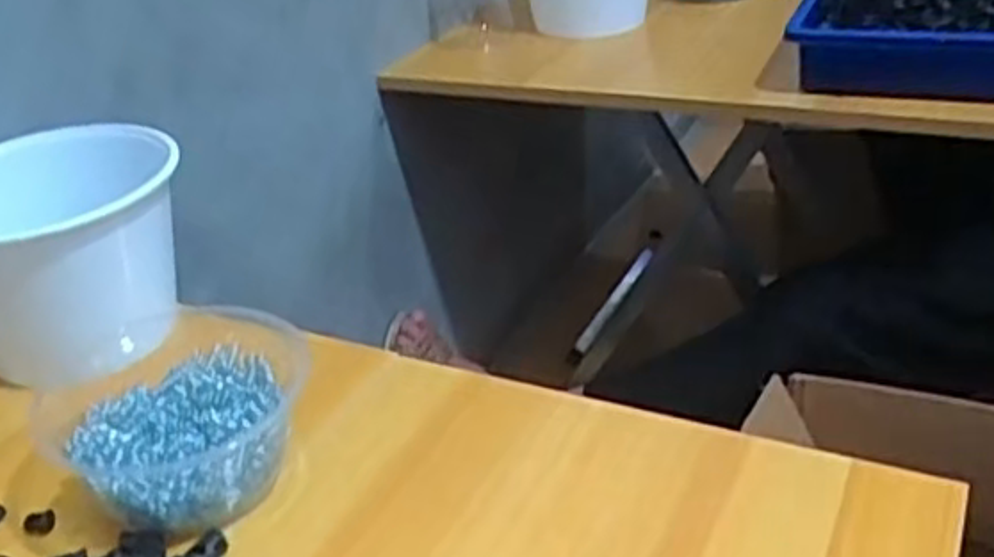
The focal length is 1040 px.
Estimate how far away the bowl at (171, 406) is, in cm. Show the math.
Endpoints: (30, 419), (292, 419)
Real size ~ 13.7 cm
Size in the image = 292 - 30 = 262 px
Distance from the camera = focal length * real size / size in the image = 1040 * 13.7 / 262 = 54.4 cm
